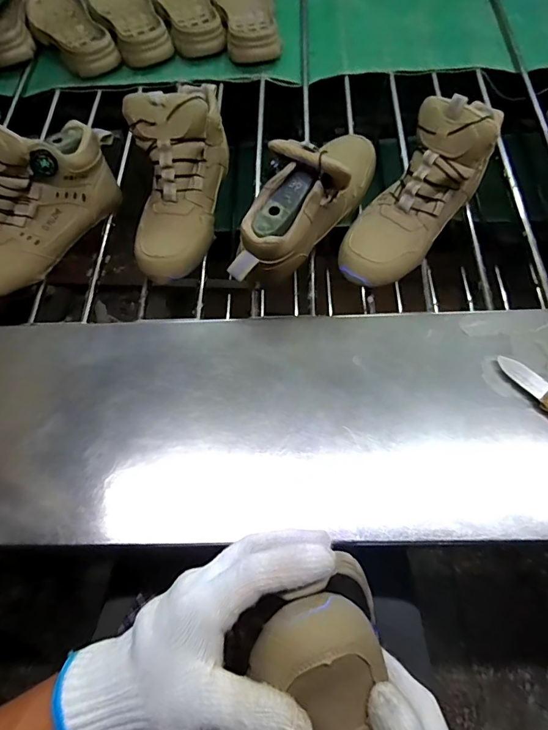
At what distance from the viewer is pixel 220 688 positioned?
0.833 ft

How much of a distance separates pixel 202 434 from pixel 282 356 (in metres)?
0.118

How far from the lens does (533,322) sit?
0.471 metres

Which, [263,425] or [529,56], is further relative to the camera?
[529,56]

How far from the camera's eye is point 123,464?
1.407ft

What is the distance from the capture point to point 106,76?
73.9 cm

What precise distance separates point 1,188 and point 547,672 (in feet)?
4.240

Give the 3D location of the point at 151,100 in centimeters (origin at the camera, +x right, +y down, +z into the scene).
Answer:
(-13.6, -29.5, 49.0)

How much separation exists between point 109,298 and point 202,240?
356 mm

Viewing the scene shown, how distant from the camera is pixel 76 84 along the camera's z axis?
0.745 metres

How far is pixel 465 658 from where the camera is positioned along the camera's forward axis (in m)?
0.939

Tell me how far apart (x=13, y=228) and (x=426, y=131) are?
1.601 feet

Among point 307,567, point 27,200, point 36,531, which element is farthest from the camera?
point 27,200

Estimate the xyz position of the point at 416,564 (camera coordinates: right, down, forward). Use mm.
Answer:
(333, 464, 1026)

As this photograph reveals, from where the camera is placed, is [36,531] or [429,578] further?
[429,578]

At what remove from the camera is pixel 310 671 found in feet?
0.854

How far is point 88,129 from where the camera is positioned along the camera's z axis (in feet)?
1.796

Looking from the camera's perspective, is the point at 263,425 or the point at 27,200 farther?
the point at 27,200

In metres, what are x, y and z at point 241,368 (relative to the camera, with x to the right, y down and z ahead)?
(-0.034, 0.004, 0.472)

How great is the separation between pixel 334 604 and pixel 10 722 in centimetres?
21.3

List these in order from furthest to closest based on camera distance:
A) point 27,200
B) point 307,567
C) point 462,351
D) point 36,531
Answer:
point 27,200 > point 462,351 > point 36,531 > point 307,567

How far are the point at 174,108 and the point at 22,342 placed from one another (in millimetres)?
315

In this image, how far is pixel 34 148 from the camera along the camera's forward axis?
1.615 feet
